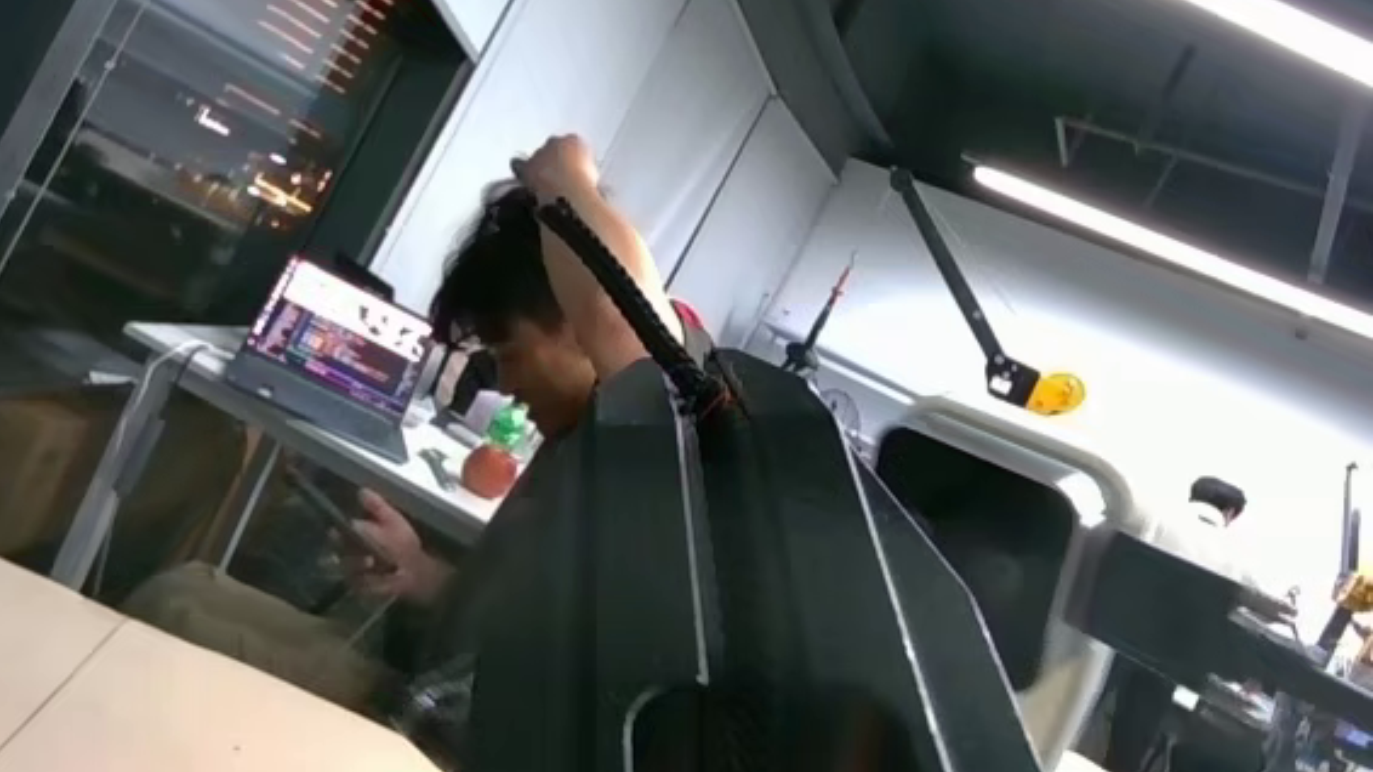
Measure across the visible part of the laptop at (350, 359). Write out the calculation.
True span: about 28.0 cm
Edges: (257, 313), (414, 391)
Apparent span = sqrt((414 - 257)^2 + (391 - 313)^2) = 175 px
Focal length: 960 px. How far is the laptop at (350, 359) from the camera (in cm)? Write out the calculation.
Distance = focal length * true span / apparent span = 960 * 28.0 / 175 = 153.6 cm
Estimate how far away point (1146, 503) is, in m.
0.158
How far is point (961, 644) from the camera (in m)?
0.064
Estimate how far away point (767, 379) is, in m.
0.083
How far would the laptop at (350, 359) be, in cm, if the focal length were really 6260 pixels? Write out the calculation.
Distance = focal length * true span / apparent span = 6260 * 28.0 / 175 = 1001.6 cm
